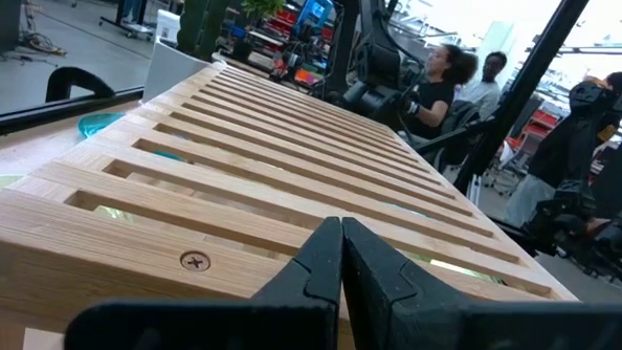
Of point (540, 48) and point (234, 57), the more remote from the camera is point (234, 57).
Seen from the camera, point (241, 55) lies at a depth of 1.95 m.
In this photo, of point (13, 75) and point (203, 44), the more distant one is point (13, 75).
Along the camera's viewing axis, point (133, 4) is 5.03 m out.
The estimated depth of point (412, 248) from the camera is 0.17 m.
